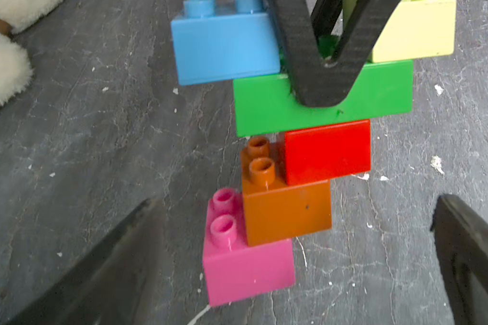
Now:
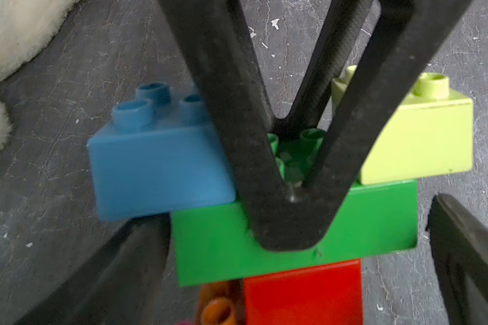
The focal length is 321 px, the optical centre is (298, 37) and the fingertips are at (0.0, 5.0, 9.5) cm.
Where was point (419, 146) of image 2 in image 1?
[414, 35]
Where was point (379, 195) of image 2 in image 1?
[385, 71]
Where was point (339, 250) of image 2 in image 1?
[355, 112]
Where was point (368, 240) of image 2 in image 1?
[375, 107]
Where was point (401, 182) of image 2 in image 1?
[401, 61]
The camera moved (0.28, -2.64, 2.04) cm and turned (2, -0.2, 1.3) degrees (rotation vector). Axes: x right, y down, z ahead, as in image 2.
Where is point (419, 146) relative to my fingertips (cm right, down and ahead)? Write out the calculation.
In image 1: (414, 35)
Lens distortion: small
With the camera's turn undone = (414, 35) rotated by (-2, 0.2, -1.3) degrees = (415, 44)
Parallax in y = 44 - 146 = -102 px
Pixels from centre = 44 - 37 = 7 px
Depth = (focal length * move down - pixels from centre * move ahead) / parallax = (321 * (-2.64) - 7 * 2.04) / (-102) = (-847.44 - 14.28) / (-102) = -861.72 / (-102) = 8.4 cm
Right of the camera ≈ 3.2 cm
Down from the camera ≈ 2.7 cm
Offset = (right, down, depth) - fingertips = (3.2, 2.7, 8.4) - (0.0, 5.0, 9.5) = (3.2, -2.3, -1.1) cm
If I closed now, would that point be between the fingertips? no
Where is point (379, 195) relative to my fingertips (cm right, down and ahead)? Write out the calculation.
In image 1: (385, 71)
Lens distortion: small
With the camera's turn undone = (385, 71) rotated by (-2, 0.2, -1.3) degrees = (387, 80)
Parallax in y = 80 - 195 = -115 px
Pixels from centre = 80 - 37 = 43 px
Depth = (focal length * move down - pixels from centre * move ahead) / parallax = (321 * (-2.64) - 43 * 2.04) / (-115) = (-847.44 - 87.72) / (-115) = -935.16 / (-115) = 8.1 cm
Right of the camera ≈ 2.1 cm
Down from the camera ≈ 3.8 cm
Offset = (right, down, depth) - fingertips = (2.1, 3.8, 8.1) - (0.0, 5.0, 9.5) = (2.1, -1.2, -1.4) cm
If I closed now, would that point be between the fingertips? maybe
